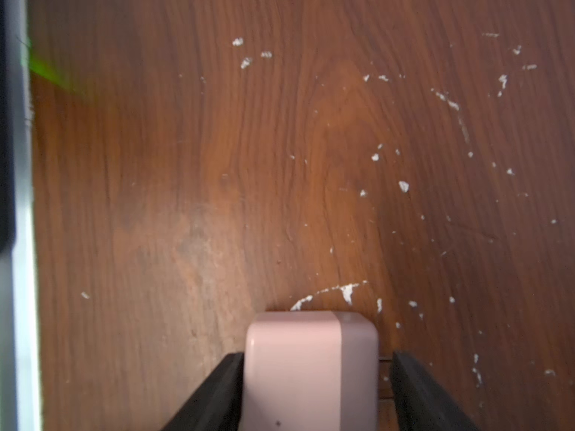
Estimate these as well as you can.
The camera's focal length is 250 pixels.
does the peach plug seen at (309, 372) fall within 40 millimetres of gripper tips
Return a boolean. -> True
